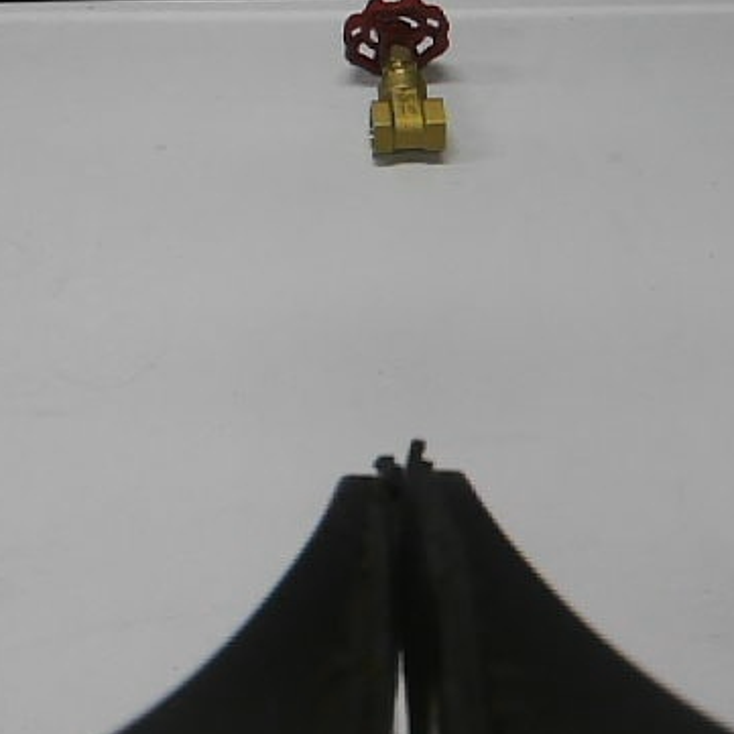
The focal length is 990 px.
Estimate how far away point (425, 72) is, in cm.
51.4
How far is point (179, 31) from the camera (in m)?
0.526
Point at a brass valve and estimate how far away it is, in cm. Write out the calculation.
Location: (397, 35)
Edges: (395, 1), (401, 151)
Apparent size = √((401 − 395)² + (151 − 1)²) = 150 px
Physical size ≈ 7.3 cm
Distance = focal length × physical size / apparent size = 990 × 7.3 / 150 = 48.2 cm
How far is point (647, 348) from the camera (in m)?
0.403
